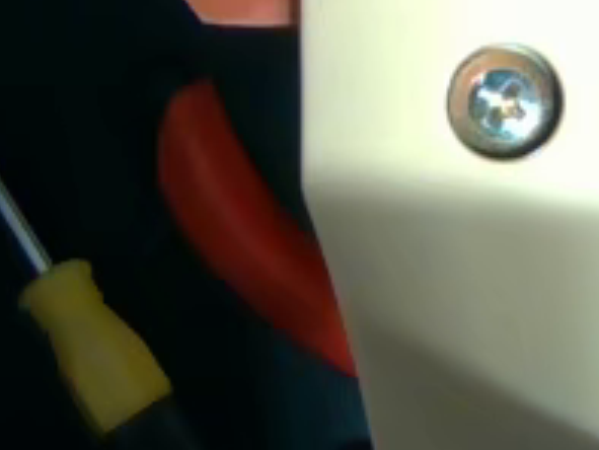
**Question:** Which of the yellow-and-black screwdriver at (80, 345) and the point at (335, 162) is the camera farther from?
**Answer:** the yellow-and-black screwdriver at (80, 345)

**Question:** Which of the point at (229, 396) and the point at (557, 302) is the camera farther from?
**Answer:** the point at (229, 396)

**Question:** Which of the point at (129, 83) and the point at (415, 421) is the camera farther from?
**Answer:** the point at (129, 83)

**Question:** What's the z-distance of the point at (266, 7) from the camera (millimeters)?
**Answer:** 76 millimetres

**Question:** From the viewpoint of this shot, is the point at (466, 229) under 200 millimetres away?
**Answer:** yep

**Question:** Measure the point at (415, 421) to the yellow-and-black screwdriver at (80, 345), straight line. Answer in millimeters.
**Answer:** 79 millimetres

